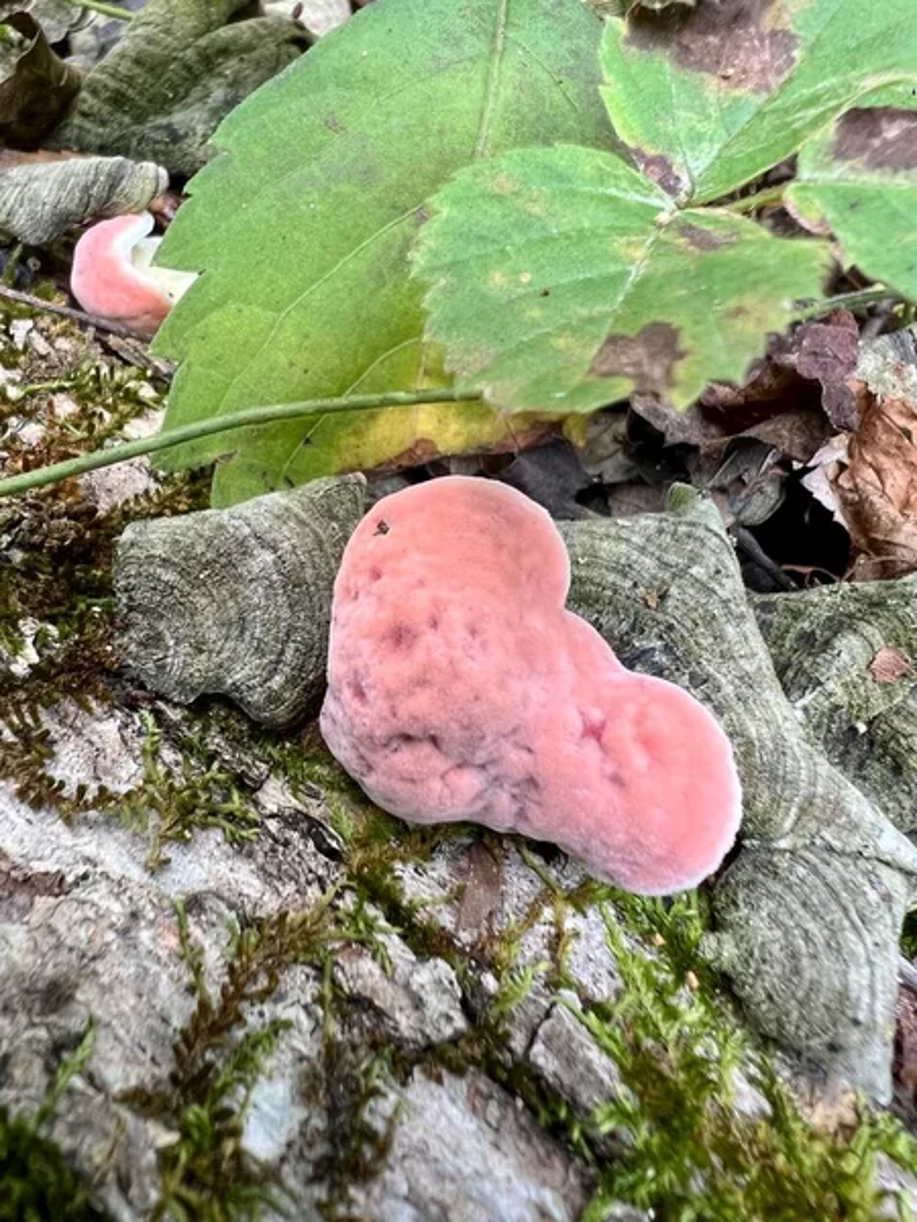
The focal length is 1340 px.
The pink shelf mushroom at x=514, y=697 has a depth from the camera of 16.2 centimetres.
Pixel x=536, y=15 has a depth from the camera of 21.2 centimetres.
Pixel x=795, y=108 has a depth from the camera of 16.9 centimetres.
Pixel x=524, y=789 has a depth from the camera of 16.8 centimetres.
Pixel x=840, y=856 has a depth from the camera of 17.6 centimetres.
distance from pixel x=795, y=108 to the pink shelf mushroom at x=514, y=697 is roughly 8.2 centimetres
